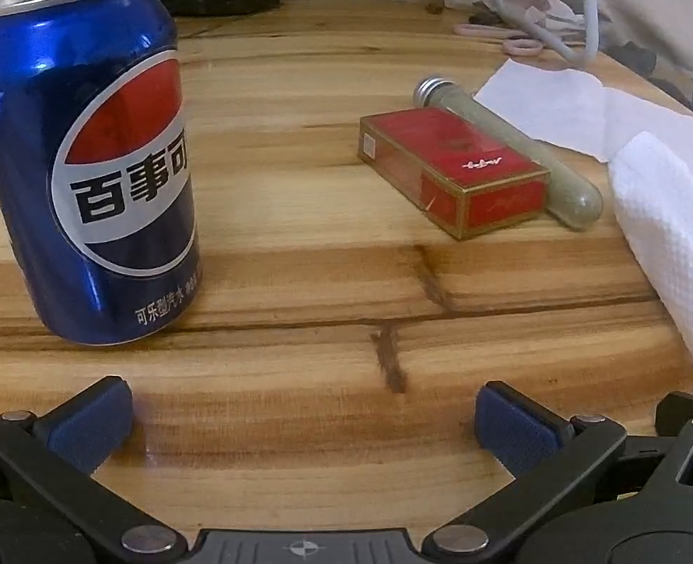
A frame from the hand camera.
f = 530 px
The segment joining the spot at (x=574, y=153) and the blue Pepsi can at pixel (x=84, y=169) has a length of 276 mm.
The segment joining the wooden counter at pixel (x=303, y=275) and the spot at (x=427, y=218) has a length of 66 mm.
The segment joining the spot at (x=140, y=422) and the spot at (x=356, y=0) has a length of 611 mm.
